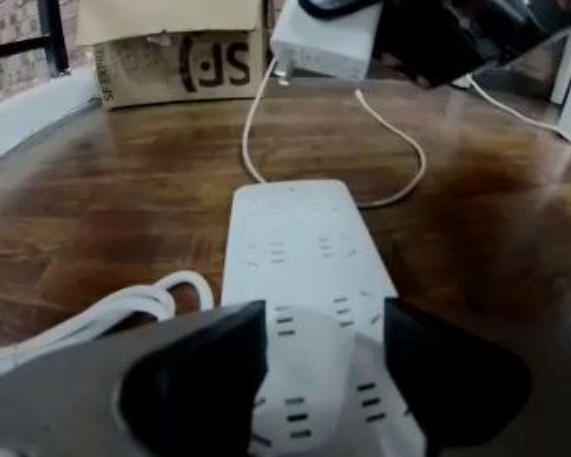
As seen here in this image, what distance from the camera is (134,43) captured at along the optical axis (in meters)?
0.385

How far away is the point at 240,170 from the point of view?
0.246 metres

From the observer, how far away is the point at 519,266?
6.09 inches

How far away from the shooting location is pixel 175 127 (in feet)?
1.036

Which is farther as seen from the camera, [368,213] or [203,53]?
[203,53]

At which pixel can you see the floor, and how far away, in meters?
(109,190), 0.218 meters

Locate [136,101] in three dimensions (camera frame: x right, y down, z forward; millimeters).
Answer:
(-349, -273, 477)

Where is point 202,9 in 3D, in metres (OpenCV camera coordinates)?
(-0.162, -0.381, 0.328)

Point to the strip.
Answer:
(297,246)

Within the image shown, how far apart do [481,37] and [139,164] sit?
0.330m

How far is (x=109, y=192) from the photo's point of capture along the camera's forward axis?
21.6cm

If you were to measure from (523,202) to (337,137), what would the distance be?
0.244m

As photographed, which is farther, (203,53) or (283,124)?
(203,53)

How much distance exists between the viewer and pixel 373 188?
0.751ft

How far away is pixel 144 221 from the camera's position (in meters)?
0.193

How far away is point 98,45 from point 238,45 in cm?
31.0

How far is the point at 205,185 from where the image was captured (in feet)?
0.749

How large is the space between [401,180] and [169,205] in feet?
0.745

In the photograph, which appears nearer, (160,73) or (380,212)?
(380,212)
